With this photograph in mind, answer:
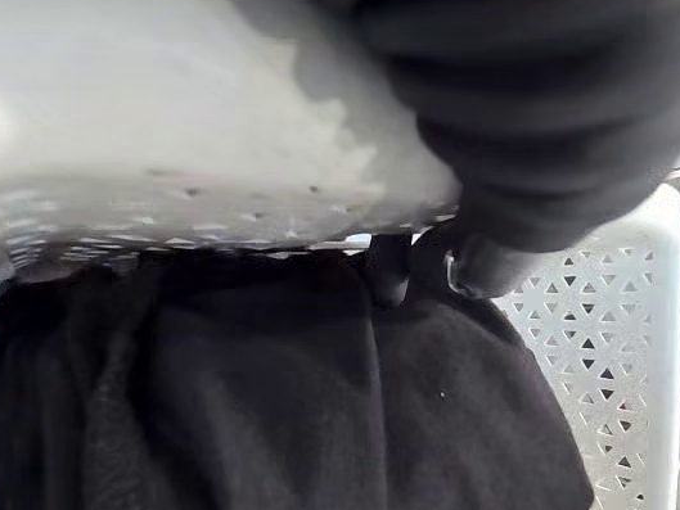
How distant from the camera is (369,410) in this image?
0.332 ft

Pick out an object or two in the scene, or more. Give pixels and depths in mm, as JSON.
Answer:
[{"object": "white laundry basket", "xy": [99, 87], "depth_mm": 51}, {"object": "black garment", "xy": [226, 448], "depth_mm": 83}]

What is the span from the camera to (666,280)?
0.167 meters

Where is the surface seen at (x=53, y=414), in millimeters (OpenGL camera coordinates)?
(-71, -39, -91)

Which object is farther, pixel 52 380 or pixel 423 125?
pixel 52 380

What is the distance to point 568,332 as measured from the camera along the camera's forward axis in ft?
0.632

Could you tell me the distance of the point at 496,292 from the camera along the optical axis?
0.099m

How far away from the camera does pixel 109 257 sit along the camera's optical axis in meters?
0.126

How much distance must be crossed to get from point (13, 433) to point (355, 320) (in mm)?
94

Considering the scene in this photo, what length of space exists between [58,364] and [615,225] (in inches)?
7.87

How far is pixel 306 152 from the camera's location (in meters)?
0.067

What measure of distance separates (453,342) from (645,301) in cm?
10.3

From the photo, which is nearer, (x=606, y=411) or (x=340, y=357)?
(x=340, y=357)

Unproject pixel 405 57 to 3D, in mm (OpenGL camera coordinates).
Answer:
(8, 26, -54)

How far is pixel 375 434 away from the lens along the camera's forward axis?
0.098 m

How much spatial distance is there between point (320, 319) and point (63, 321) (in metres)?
0.074

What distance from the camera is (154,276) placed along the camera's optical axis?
0.394 ft

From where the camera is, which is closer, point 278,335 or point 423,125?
point 423,125
